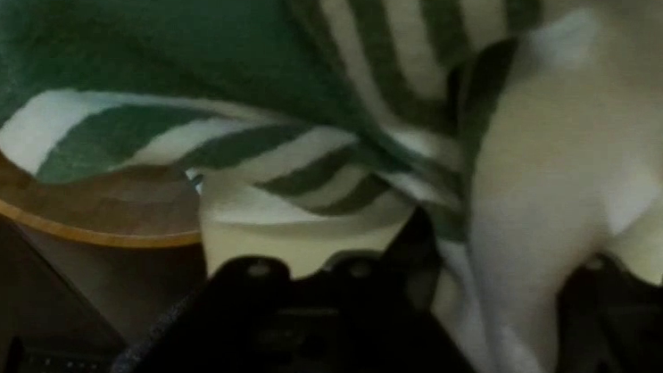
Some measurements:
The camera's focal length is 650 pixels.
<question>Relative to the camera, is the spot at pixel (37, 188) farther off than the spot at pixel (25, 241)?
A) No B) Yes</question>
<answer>A</answer>
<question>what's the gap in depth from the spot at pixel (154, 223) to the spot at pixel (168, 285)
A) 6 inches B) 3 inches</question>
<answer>A</answer>
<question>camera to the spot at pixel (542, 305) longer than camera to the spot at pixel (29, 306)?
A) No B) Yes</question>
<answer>A</answer>
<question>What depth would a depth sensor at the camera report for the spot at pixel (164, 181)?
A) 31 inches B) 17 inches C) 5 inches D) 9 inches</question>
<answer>B</answer>
